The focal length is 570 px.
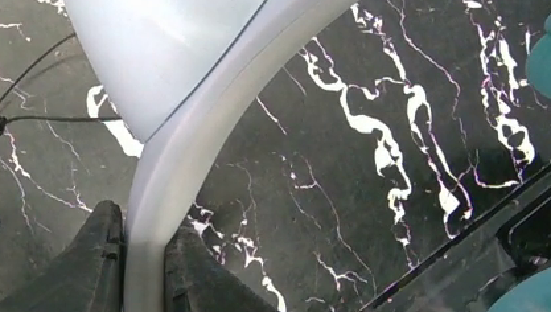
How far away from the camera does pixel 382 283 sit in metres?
0.414

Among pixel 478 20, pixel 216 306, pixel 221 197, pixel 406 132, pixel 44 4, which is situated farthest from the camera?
pixel 478 20

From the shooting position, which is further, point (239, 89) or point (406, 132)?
point (406, 132)

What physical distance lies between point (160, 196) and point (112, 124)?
9.15 inches

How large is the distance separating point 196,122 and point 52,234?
0.786ft

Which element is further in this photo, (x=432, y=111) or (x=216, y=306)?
(x=432, y=111)

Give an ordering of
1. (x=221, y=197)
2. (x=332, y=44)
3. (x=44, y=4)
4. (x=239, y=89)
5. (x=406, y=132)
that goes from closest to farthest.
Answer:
(x=239, y=89) < (x=44, y=4) < (x=221, y=197) < (x=332, y=44) < (x=406, y=132)

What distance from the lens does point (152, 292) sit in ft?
0.367

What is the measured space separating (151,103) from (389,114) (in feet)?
1.068

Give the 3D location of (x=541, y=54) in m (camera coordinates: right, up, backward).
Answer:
(0.055, 0.022, -0.135)

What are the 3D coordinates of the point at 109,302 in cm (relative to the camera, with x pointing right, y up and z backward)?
(-2.6, -2.3, -8.7)

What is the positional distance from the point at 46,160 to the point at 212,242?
11.3 centimetres

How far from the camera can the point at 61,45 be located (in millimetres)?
314

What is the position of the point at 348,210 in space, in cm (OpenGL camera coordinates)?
(4.6, -3.7, -40.1)

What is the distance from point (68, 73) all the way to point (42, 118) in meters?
0.030

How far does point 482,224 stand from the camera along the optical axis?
45.6 centimetres

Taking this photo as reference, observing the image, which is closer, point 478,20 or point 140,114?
point 140,114

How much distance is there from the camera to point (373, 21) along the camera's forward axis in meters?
0.413

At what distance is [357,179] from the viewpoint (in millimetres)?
405

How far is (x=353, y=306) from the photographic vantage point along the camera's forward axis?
0.402 m

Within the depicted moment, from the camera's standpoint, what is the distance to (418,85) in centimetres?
42.9

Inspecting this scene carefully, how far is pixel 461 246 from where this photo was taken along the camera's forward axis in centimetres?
44.6

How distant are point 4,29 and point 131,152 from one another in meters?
0.102
